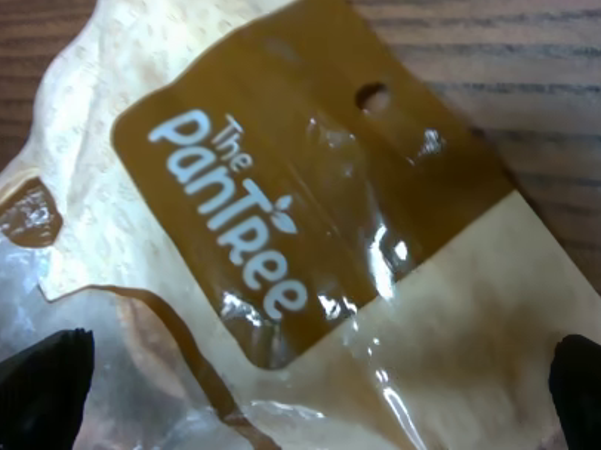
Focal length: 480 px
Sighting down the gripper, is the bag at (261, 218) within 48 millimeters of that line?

Yes.

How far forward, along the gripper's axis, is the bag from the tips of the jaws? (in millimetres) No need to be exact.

30

